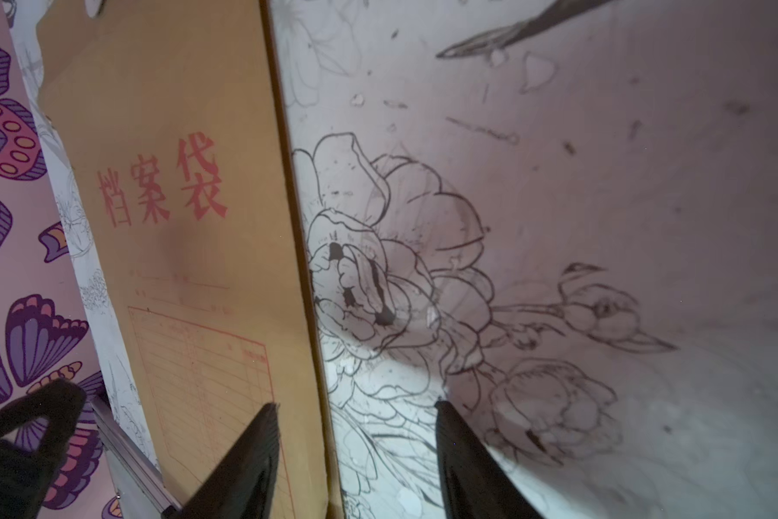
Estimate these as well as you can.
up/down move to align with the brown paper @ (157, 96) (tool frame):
up: 8.9 centimeters
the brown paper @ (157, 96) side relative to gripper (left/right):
left
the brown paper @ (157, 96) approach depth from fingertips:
10.5 centimeters
